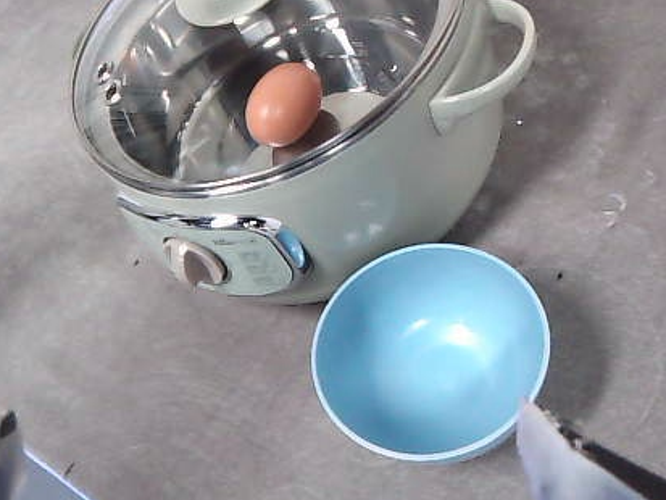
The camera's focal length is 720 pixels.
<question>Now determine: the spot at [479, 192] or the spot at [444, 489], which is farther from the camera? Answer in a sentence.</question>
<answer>The spot at [479, 192] is further.</answer>
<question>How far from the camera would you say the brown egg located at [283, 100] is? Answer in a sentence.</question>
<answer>That's 17.8 inches.</answer>
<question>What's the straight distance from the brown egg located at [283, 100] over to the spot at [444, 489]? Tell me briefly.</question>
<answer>9.7 inches</answer>
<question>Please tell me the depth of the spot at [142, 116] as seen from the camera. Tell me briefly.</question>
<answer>Roughly 18.1 inches.</answer>
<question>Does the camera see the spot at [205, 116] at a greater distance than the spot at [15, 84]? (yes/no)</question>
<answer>No.</answer>
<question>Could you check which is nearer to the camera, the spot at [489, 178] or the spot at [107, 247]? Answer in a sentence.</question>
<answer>The spot at [489, 178] is closer to the camera.</answer>
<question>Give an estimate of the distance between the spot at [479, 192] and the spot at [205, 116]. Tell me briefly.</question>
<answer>Close to 7.5 inches.</answer>
